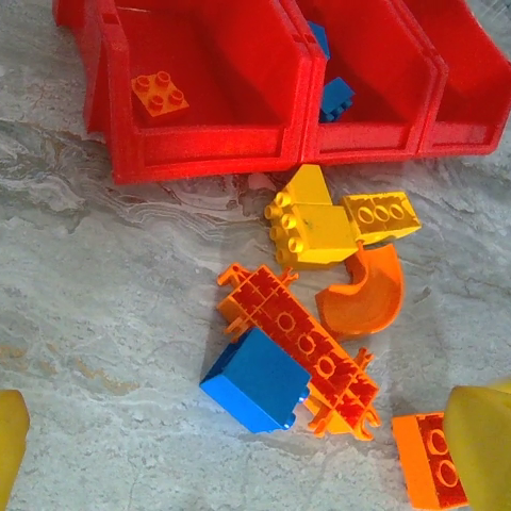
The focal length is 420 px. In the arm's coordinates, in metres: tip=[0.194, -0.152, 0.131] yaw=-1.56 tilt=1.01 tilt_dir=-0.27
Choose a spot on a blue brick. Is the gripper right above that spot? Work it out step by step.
Blue brick: pixel (260, 377)
Going straight down, the gripper lands at: (128, 448)
Gap right in the image ≈ 0.052 m
Gap up in the image ≈ 0.030 m
Image right, in the arm's axes = (cos(yaw), sin(yaw)) = (cos(-1.56), sin(-1.56)) = (0.011, -1.000)
Image up, in the arm's axes = (-sin(yaw), cos(yaw)) = (1.000, 0.011)
Move = gap right × image right + gap up × image up = 0.052 × (0.011, -1.000) + 0.030 × (1.000, 0.011) = (0.031, -0.052) m
Goal = tip + move = (0.194, -0.152) + (0.031, -0.052) = (0.225, -0.204) m
Length of the move = √(0.031² + (-0.052)²) = 0.061 m
Lined up (within 0.02 m)? 0.061 ≥ 0.02, so no
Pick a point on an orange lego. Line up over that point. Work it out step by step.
Orange lego: pixel (160, 93)
Going straight down, the gripper lands at: (128, 448)
Gap right in the image ≈ -0.008 m (measured parallel to the ground, though from here the point appears right of the landing spot)
Gap up in the image ≈ 0.215 m
Image right, in the arm's axes = (cos(yaw), sin(yaw)) = (cos(-1.56), sin(-1.56)) = (0.011, -1.000)
Image up, in the arm's axes = (-sin(yaw), cos(yaw)) = (1.000, 0.011)
Move = gap right × image right + gap up × image up = -0.008 × (0.011, -1.000) + 0.215 × (1.000, 0.011) = (0.215, 0.010) m
Goal = tip + move = (0.194, -0.152) + (0.215, 0.010) = (0.409, -0.142) m
Length of the move = √(0.215² + 0.010²) = 0.215 m
Lined up before moving (within 0.02 m)? 0.215 ≥ 0.02, so no
